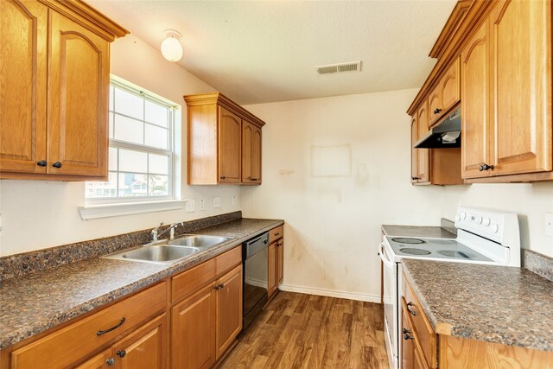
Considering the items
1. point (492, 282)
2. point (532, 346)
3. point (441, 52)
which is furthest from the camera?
point (441, 52)

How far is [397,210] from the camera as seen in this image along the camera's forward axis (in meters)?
2.87

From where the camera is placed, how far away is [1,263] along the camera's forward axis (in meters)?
1.12

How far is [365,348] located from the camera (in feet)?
6.82

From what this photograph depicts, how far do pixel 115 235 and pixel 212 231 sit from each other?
86 cm

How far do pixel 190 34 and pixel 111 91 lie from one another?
2.30ft

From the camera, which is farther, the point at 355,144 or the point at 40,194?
the point at 355,144

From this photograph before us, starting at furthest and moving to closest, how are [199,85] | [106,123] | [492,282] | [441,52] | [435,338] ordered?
1. [199,85]
2. [441,52]
3. [106,123]
4. [492,282]
5. [435,338]

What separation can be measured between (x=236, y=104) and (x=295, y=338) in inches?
90.7

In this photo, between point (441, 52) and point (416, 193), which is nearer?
point (441, 52)

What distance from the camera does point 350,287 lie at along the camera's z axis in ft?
9.85

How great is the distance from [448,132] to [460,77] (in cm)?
38

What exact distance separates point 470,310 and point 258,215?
8.74 feet

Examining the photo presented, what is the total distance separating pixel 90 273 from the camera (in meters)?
1.23

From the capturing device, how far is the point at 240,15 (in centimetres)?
165

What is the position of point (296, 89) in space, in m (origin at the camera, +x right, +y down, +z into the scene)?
(0.23, -1.09, 2.89)

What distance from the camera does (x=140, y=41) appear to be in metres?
1.92

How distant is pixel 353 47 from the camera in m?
2.02

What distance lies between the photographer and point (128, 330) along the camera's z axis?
43.5 inches

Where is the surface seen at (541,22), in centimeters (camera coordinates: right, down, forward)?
(85, -52, 81)

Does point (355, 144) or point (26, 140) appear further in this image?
point (355, 144)

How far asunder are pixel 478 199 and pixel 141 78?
8.96 ft

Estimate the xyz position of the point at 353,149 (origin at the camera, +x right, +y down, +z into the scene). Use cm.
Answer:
(93, -41, 301)
